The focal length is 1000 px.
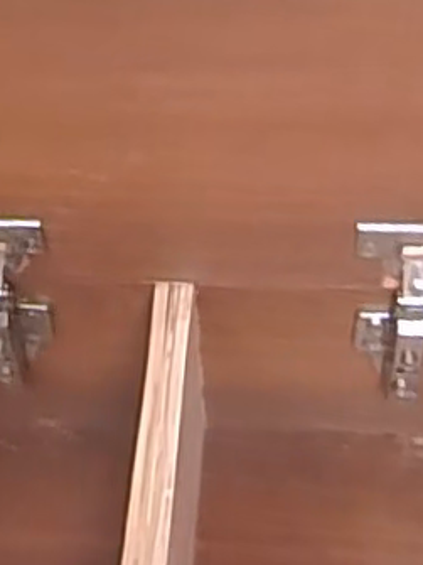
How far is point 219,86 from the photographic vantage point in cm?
43.1

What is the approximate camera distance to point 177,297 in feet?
1.695

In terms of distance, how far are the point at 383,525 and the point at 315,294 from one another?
0.466ft

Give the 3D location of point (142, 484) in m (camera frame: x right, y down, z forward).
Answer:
(-0.031, 0.088, 0.442)

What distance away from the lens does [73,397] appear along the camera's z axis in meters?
0.597

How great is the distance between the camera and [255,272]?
0.517m

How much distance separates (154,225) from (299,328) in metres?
0.104

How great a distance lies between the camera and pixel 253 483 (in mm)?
596

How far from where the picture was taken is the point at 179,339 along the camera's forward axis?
50.0 centimetres

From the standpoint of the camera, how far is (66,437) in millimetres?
616

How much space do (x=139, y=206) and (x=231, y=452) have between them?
0.624 ft

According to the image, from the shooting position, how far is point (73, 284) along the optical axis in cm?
52.6

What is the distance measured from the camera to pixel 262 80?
1.401ft

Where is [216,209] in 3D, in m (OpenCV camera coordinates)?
(0.002, -0.035, 0.486)

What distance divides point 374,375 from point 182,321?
0.126 m

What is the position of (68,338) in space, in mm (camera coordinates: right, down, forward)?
(-81, 31, 565)
